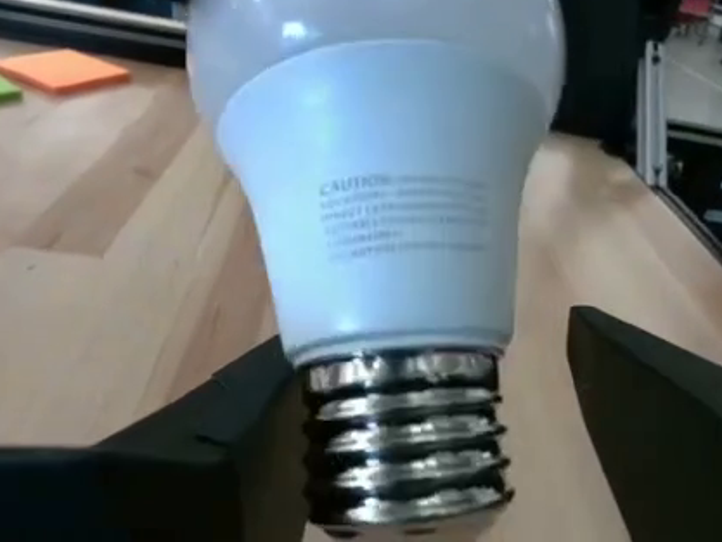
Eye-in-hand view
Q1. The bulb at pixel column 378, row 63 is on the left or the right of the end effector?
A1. Left

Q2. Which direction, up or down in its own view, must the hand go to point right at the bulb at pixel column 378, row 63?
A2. Up

